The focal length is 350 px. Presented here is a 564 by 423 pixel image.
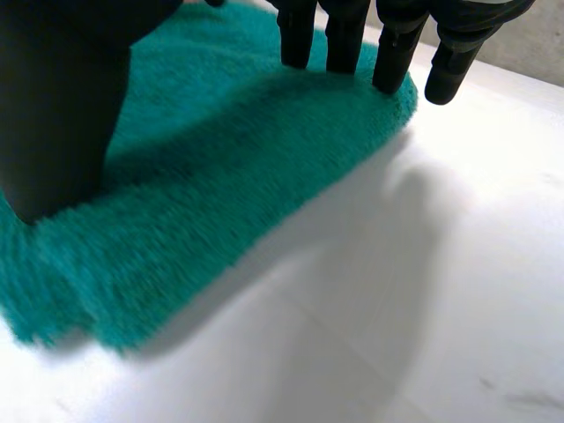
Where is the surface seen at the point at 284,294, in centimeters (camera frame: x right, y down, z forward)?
(0.2, 2.9, 11.8)

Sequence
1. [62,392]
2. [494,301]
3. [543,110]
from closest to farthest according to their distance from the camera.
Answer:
[62,392] → [494,301] → [543,110]

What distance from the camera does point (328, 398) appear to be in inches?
3.66

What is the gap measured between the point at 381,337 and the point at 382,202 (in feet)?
0.25

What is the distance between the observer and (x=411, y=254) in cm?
14.3

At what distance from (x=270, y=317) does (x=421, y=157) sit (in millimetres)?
153

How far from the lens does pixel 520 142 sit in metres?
0.26

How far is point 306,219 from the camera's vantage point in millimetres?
151

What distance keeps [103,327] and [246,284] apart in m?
0.04

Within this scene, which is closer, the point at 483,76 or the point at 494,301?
the point at 494,301

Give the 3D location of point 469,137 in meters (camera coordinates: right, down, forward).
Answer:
(0.139, -0.052, 0.253)

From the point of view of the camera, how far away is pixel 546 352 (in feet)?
0.38

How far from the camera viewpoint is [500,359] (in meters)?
0.11

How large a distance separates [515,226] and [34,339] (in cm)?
20.0

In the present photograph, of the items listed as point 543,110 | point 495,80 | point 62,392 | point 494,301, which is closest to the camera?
point 62,392

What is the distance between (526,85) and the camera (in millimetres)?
433

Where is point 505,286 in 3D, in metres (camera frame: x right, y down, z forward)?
(0.090, 0.031, 0.136)

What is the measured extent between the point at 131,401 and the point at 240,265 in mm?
53

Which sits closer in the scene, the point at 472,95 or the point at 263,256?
the point at 263,256

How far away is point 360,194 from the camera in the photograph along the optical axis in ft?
0.56

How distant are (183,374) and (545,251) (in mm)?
164

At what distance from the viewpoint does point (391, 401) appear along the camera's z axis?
95mm

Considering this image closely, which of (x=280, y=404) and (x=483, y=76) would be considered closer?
(x=280, y=404)
